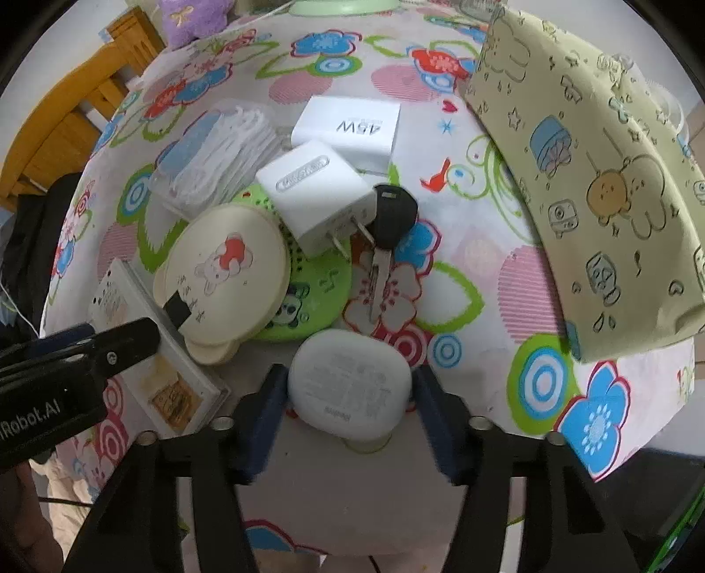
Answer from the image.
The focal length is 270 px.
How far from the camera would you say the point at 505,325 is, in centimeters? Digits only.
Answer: 12.5
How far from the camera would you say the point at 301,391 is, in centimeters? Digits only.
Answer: 10.6
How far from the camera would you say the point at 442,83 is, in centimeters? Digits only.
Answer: 16.5
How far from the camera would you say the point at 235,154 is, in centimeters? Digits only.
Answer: 13.2
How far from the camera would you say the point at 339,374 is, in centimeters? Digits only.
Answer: 10.6
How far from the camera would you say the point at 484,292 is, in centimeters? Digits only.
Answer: 12.9
